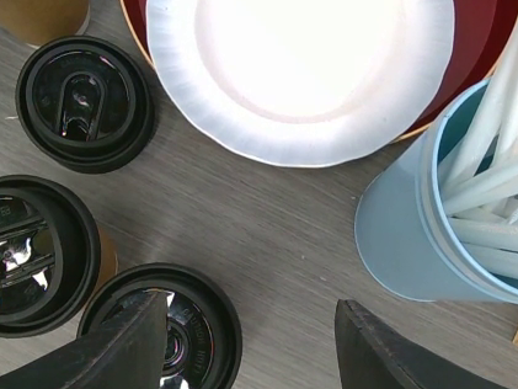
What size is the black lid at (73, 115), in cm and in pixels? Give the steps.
True span ≈ 8.7 cm
Edges: (41, 148), (131, 58)
Span in pixels = sqrt((131 - 41)^2 + (148 - 58)^2) = 127 px
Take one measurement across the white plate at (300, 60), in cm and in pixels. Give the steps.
True span ≈ 19.7 cm
Edges: (154, 62), (447, 62)
Span in pixels = 447 - 154 = 293 px
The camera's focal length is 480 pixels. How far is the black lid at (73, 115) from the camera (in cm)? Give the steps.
Depth = focal length * true span / span in pixels = 480 * 8.7 / 127 = 32.9 cm
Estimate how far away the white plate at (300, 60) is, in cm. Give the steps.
Depth = focal length * true span / span in pixels = 480 * 19.7 / 293 = 32.3 cm
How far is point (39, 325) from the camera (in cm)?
25.5
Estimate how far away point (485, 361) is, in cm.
35.0
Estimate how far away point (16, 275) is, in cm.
24.8
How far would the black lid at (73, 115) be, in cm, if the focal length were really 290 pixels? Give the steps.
Depth = focal length * true span / span in pixels = 290 * 8.7 / 127 = 19.9 cm
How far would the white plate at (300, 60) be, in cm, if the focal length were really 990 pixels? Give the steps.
Depth = focal length * true span / span in pixels = 990 * 19.7 / 293 = 66.6 cm
